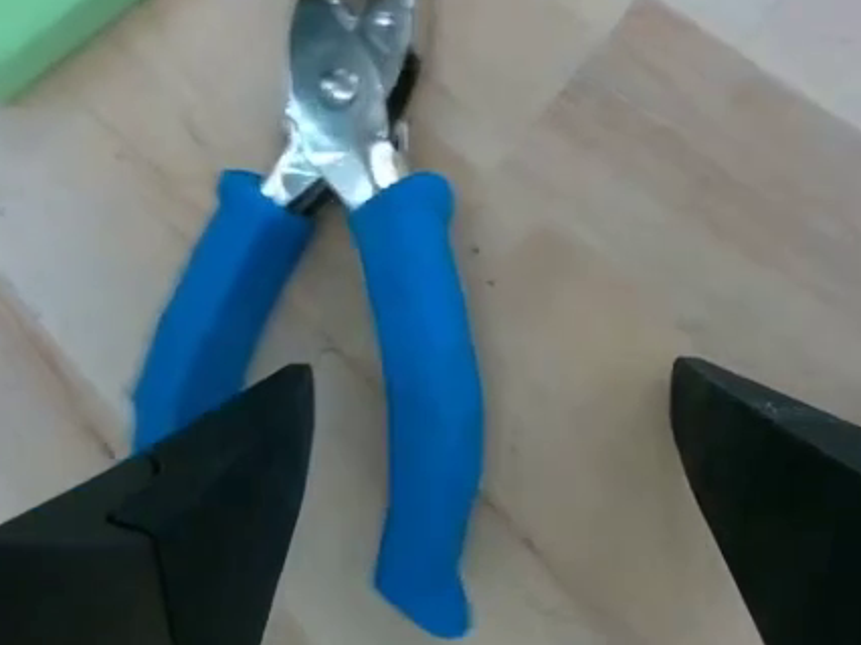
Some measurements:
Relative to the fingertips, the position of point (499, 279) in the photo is higher.
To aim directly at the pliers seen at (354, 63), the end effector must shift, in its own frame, up.
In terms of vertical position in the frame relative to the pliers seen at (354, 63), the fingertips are further down.
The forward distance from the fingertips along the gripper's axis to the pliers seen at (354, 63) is 33 mm.
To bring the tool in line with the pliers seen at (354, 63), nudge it left.
